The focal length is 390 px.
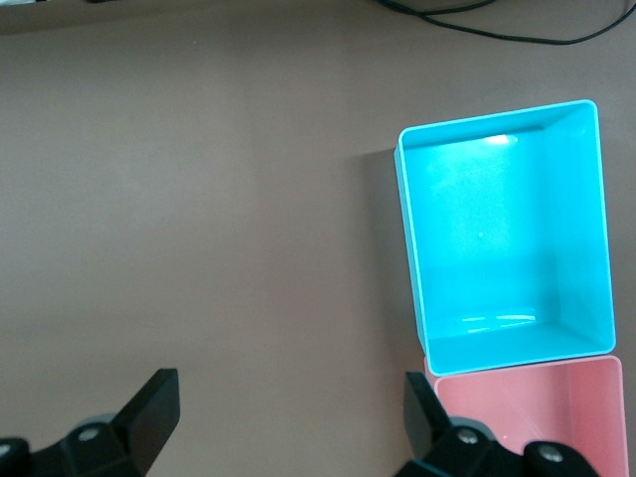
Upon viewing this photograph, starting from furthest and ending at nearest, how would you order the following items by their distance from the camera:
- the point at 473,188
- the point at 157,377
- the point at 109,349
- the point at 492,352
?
the point at 109,349, the point at 473,188, the point at 492,352, the point at 157,377

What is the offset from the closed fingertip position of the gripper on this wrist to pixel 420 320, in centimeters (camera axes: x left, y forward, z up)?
(-14.6, 35.6, -4.9)

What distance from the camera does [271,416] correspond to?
0.611 metres

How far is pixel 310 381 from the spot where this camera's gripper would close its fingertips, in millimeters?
468

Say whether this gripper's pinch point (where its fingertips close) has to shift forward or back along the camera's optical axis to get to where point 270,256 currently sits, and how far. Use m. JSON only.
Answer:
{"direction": "forward", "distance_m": 0.423}

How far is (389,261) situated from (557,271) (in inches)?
9.96

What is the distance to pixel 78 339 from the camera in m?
0.609

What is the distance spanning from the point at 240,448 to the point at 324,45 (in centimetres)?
63.8

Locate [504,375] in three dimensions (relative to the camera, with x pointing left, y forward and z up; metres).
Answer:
(-0.285, 0.591, -0.209)

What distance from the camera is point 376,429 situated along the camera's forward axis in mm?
607

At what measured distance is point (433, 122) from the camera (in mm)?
562

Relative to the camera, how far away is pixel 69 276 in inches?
23.62

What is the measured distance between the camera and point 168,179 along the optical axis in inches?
22.90

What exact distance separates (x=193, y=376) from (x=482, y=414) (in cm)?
46.0

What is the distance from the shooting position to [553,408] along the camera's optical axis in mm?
594

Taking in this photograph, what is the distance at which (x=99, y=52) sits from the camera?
568mm

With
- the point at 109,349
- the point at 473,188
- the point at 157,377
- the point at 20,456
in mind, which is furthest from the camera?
the point at 109,349

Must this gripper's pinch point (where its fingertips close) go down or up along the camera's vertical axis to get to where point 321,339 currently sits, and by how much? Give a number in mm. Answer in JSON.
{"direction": "down", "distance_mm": 94}

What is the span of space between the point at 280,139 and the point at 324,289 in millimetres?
235

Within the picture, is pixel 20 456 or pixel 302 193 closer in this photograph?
pixel 20 456

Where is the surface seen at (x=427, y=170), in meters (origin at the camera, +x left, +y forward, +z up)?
(-0.158, 0.567, 0.103)

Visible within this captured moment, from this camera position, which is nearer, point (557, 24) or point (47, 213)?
point (557, 24)

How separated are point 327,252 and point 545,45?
433 mm

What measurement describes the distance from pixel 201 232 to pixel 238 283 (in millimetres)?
97

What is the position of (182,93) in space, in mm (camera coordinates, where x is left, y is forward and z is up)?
(206, 569, 218)

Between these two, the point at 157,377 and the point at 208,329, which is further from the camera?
the point at 208,329

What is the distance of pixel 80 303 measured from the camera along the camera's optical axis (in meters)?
0.603
